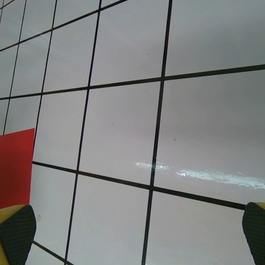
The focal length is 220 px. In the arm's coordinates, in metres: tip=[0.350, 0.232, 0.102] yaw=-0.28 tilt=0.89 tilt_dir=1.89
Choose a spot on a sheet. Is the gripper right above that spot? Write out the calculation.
Sheet: at (4, 171)
Where the gripper would land: (206, 201)
Offset right in the picture ≈ -0.321 m
Offset up in the picture ≈ 0.041 m
Picture right, in the arm's axes = (cos(yaw), sin(yaw)) = (cos(-0.28), sin(-0.28)) = (0.961, -0.276)
Picture up, in the arm's axes = (-sin(yaw), cos(yaw)) = (0.276, 0.961)
Move = offset right × picture right + offset up × picture up = -0.321 × (0.961, -0.276) + 0.041 × (0.276, 0.961) = (-0.297, 0.128) m
Goal = tip + move = (0.350, 0.232) + (-0.297, 0.128) = (0.053, 0.360) m
Distance to move = √((-0.297)² + 0.128²) = 0.323 m
Lined up (within 0.02 m)? 0.323 ≥ 0.02, so no
